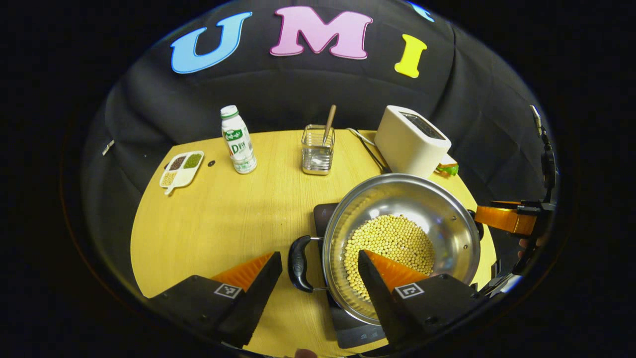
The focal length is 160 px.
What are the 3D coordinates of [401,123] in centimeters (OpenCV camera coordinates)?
(21.4, -17.4, 34.3)

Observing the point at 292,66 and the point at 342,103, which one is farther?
the point at 342,103

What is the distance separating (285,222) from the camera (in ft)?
1.029

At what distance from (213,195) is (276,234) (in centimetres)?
20.8

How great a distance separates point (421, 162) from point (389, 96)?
17.04 inches

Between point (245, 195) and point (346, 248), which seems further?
point (245, 195)

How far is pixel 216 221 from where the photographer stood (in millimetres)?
300

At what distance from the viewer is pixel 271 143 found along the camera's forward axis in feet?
1.657

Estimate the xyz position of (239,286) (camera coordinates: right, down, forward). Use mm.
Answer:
(-50, 75, 72)

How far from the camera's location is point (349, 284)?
0.598 feet

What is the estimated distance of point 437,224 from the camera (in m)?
0.236

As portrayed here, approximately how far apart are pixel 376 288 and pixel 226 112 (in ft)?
1.281

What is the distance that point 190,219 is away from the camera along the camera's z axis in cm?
29.0

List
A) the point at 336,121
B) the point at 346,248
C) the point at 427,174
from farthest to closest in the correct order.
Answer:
the point at 336,121
the point at 427,174
the point at 346,248

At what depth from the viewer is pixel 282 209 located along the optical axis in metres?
0.336

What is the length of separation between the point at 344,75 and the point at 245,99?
36.9cm

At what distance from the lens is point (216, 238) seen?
10.62 inches

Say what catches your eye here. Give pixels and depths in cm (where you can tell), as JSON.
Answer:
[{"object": "small white divided dish", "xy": [182, 168], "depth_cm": 37.4}, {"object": "wire mesh utensil holder", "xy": [317, 149]}, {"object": "green label", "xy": [237, 140], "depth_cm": 31.8}, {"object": "round light-wood table", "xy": [223, 219], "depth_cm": 30.5}]
